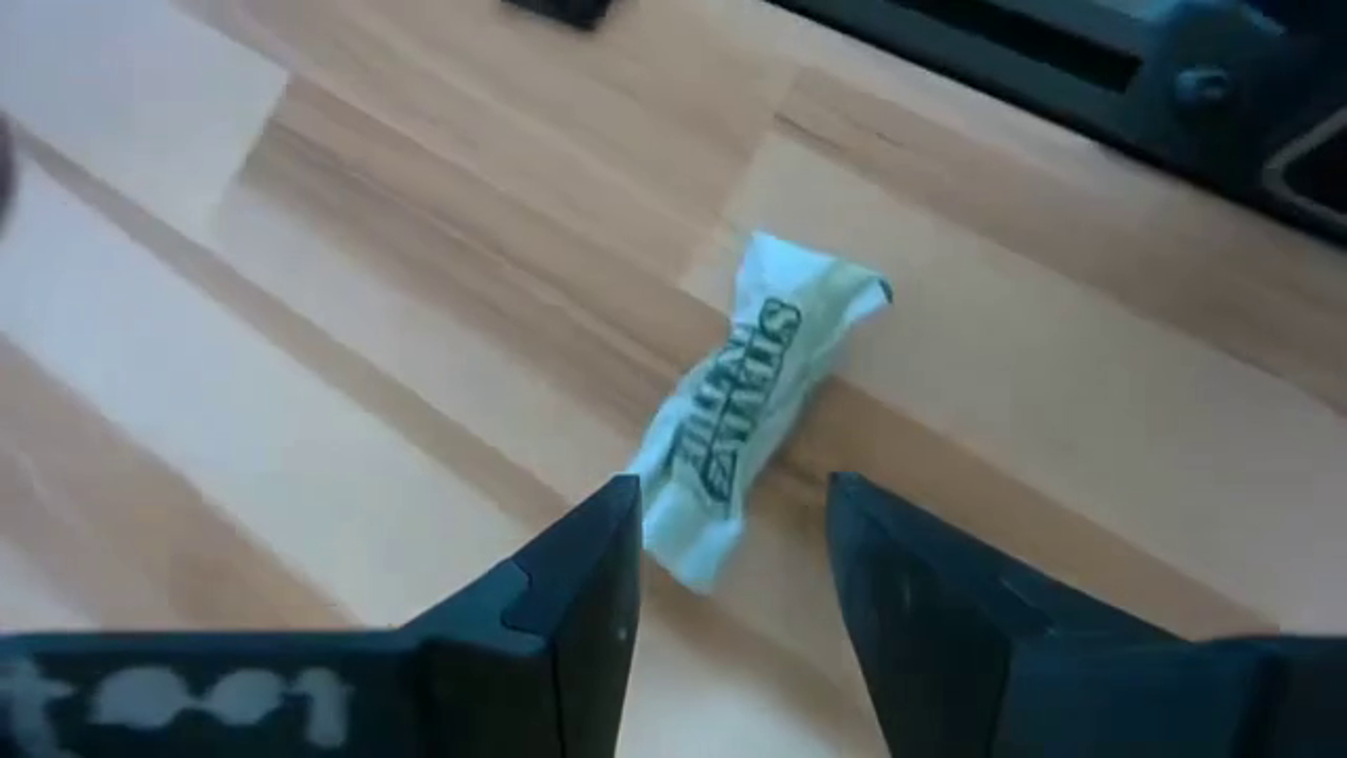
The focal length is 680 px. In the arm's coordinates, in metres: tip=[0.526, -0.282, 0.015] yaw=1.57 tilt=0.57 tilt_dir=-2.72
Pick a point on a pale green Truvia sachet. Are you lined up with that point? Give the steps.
Pale green Truvia sachet: at (807, 293)
Going straight down, the gripper lands at: (743, 505)
Gap right in the image ≈ 0.011 m
Gap up in the image ≈ 0.033 m
Image right, in the arm's axes = (cos(yaw), sin(yaw)) = (cos(1.57), sin(1.57)) = (0.001, 1.000)
Image up, in the arm's axes = (-sin(yaw), cos(yaw)) = (-1.000, 0.001)
Move = gap right · image right + gap up · image up = 0.011 · (0.001, 1.000) + 0.033 · (-1.000, 0.001) = (-0.033, 0.011) m
Goal = tip + move = (0.526, -0.282) + (-0.033, 0.011) = (0.493, -0.271) m
Distance to move = √((-0.033)² + 0.011²) = 0.035 m
Lined up (within 0.02 m)? 0.035 ≥ 0.02, so no
